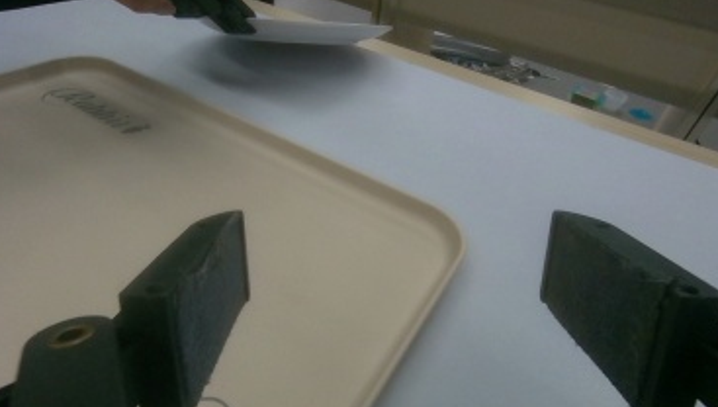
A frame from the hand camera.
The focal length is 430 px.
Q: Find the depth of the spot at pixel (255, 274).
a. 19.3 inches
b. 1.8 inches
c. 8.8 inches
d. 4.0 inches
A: c. 8.8 inches
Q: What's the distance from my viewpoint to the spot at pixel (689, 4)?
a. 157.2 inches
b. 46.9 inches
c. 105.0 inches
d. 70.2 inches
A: b. 46.9 inches
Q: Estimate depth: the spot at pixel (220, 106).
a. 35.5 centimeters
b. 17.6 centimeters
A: a. 35.5 centimeters
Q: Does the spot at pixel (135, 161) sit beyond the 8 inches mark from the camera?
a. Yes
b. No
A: a. Yes
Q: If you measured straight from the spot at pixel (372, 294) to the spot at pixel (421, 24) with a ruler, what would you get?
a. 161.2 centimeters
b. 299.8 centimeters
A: a. 161.2 centimeters
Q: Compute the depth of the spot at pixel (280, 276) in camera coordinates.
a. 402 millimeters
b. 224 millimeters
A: b. 224 millimeters
